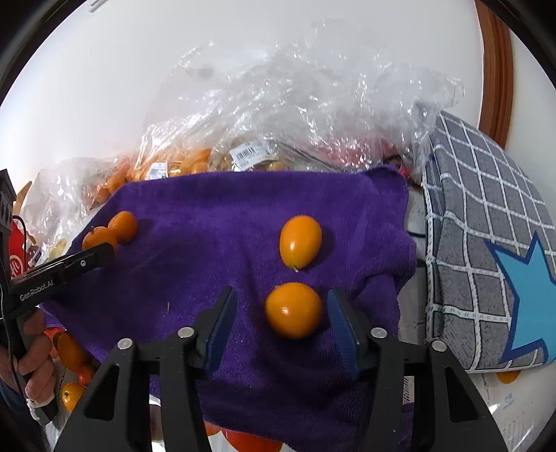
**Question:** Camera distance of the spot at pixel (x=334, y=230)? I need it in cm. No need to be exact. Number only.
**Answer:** 18

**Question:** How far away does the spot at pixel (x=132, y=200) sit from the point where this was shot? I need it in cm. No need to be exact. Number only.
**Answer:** 24

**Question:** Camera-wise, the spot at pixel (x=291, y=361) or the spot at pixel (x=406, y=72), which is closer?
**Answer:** spot at pixel (x=291, y=361)

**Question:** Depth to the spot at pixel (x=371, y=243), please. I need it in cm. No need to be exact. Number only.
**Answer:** 14

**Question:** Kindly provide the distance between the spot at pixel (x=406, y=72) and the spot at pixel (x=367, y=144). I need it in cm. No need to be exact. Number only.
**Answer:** 10

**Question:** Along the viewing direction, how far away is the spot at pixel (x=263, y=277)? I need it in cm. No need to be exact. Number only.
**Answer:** 16

